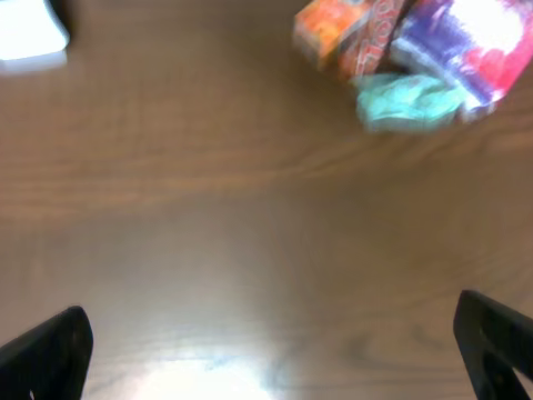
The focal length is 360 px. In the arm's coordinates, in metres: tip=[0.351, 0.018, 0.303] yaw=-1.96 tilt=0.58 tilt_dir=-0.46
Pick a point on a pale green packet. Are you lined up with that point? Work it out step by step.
Pale green packet: at (411, 103)
Where the gripper would land: (251, 272)
Error right in the image ≈ 0.172 m
Error up in the image ≈ 0.184 m
Image right, in the arm's axes = (cos(yaw), sin(yaw)) = (cos(-1.96), sin(-1.96)) = (-0.379, -0.925)
Image up, in the arm's axes = (-sin(yaw), cos(yaw)) = (0.925, -0.379)
Move = error right × image right + error up × image up = 0.172 × (-0.379, -0.925) + 0.184 × (0.925, -0.379) = (0.105, -0.229) m
Goal = tip + move = (0.351, 0.018) + (0.105, -0.229) = (0.456, -0.211) m
Distance to move = √(0.105² + (-0.229)²) = 0.252 m
Lined up (within 0.02 m)? 0.252 ≥ 0.02, so no
